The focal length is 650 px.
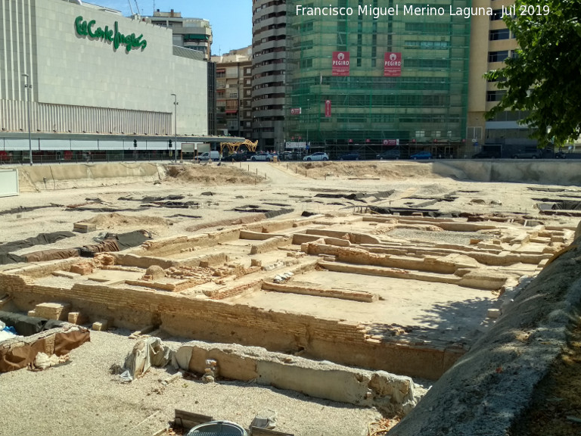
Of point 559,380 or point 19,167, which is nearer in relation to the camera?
point 559,380

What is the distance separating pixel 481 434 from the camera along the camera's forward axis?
4.23 metres

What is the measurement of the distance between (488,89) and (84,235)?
5461 centimetres

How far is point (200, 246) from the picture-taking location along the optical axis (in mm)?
20790

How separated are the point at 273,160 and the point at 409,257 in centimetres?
4254

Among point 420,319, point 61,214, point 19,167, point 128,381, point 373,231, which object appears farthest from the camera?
point 19,167

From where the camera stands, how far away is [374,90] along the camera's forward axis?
6697 cm

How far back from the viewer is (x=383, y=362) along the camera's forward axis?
10541 mm

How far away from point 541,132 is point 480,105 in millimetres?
58539

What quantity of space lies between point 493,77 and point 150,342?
905 centimetres

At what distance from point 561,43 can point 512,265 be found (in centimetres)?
728

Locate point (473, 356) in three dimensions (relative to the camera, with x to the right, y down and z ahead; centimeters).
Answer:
(173, 132, 625)

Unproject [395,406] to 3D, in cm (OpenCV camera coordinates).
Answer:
(138, 248, 866)

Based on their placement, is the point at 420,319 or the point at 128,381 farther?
the point at 420,319

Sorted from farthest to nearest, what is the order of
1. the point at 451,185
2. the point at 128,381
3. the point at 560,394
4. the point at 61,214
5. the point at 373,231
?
the point at 451,185 → the point at 61,214 → the point at 373,231 → the point at 128,381 → the point at 560,394

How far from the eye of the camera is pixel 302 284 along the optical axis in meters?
15.3

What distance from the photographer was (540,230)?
76.7 feet

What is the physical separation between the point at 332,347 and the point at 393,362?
1100mm

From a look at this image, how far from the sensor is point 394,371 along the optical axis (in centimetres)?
1038

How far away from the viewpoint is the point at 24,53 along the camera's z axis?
158 feet

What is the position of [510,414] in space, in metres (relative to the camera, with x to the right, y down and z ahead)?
(1.49, 1.33, 4.49)

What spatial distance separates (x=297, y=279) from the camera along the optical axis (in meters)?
16.3

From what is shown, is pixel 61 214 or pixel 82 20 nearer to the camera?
pixel 61 214
